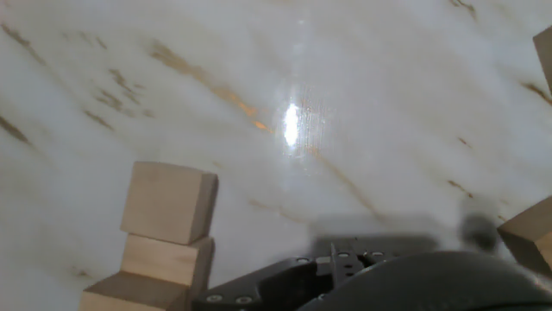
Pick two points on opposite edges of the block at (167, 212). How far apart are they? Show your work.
Real span ≈ 5.1 cm
Edge pixels: (162, 240), (177, 166)
Span in the image = √((177 - 162)² + (240 - 166)²) = 76 px
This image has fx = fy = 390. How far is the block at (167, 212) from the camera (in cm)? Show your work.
Depth = focal length · real span / span in the image = 390 · 5.1 / 76 = 26.2 cm
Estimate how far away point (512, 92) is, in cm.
30.5
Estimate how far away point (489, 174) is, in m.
0.30
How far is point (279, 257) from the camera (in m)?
0.31
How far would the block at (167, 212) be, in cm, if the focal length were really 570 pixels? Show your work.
Depth = focal length · real span / span in the image = 570 · 5.1 / 76 = 38.2 cm
